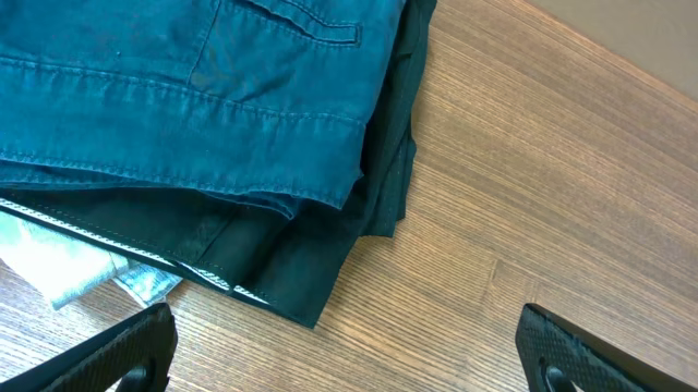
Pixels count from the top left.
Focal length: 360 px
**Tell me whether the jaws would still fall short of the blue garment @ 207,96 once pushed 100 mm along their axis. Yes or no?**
No.

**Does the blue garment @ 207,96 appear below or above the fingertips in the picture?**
Above.

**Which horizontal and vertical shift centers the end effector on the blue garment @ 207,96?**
Left 59 mm / up 45 mm.

